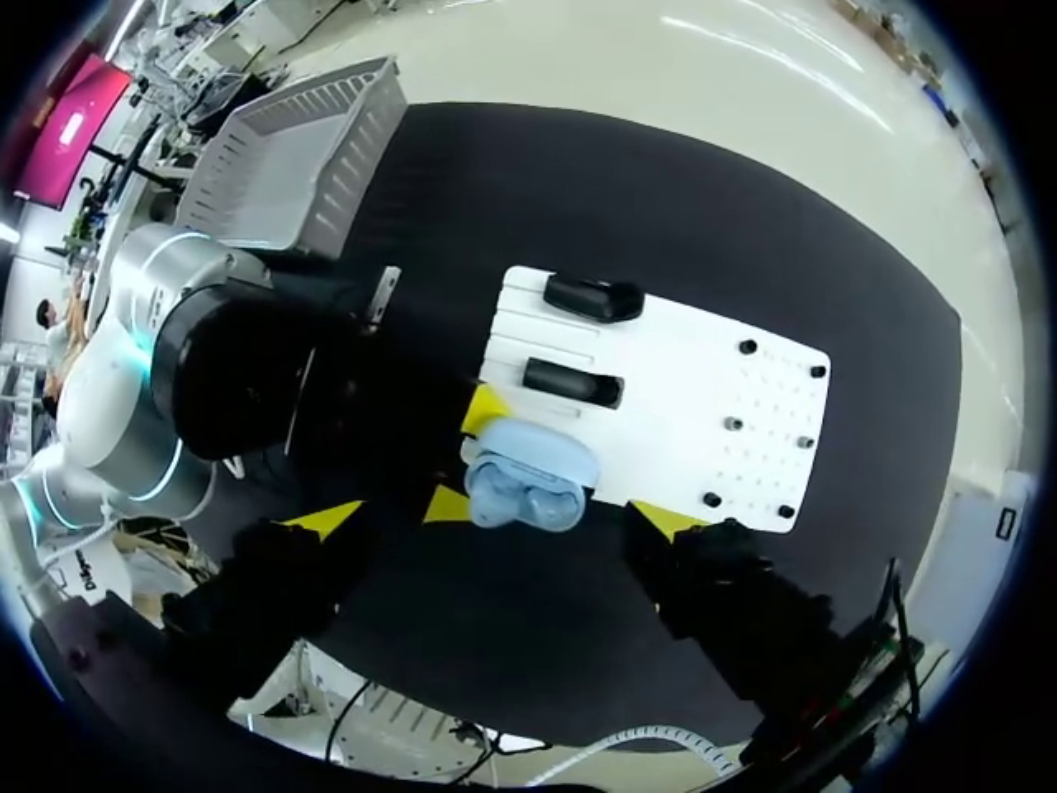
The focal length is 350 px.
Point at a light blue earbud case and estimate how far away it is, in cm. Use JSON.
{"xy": [529, 479], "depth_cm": 12.9}
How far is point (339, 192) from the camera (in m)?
0.262
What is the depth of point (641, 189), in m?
0.252
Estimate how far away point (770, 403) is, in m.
0.221
